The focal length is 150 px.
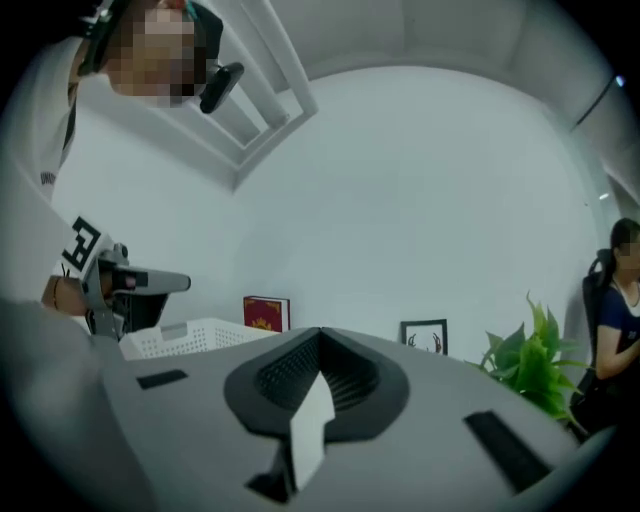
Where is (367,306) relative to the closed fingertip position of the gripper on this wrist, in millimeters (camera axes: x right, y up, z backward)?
(155, -126, -370)

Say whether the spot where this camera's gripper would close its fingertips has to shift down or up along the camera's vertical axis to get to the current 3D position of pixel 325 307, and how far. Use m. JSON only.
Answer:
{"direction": "down", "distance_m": 0.141}

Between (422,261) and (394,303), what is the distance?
167 mm

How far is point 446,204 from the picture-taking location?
1.449ft

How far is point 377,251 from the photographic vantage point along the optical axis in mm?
494

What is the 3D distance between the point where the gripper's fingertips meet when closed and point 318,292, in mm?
435

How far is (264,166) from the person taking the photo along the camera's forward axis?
0.712 meters

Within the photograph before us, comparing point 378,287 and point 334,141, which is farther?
point 334,141

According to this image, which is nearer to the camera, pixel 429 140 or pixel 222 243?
pixel 429 140

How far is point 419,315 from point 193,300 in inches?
34.58

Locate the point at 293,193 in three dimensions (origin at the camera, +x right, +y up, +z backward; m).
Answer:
(-0.129, 0.258, -0.626)

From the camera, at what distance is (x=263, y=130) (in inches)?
30.70

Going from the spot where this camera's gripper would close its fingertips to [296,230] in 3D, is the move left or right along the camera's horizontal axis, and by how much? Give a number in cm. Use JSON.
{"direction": "left", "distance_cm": 9.9}

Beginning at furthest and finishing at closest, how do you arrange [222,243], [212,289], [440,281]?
1. [222,243]
2. [212,289]
3. [440,281]

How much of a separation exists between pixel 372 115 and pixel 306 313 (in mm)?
953

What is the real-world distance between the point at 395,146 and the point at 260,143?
2.476ft

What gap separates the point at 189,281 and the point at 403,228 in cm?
57.4

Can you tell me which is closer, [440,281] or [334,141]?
[440,281]

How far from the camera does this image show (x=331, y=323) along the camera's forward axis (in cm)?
50.1

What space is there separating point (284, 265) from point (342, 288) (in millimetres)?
245

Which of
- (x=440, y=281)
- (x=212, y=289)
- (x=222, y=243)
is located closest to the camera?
(x=440, y=281)

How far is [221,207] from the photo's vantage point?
0.693m

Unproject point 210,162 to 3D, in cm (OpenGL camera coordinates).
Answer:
(-58.2, 46.7, -60.6)

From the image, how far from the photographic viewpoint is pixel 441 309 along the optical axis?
40.4 cm

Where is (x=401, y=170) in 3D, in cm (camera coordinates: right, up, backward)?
(30.2, 31.7, -50.4)

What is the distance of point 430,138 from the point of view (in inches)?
18.95

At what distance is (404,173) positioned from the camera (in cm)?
49.9
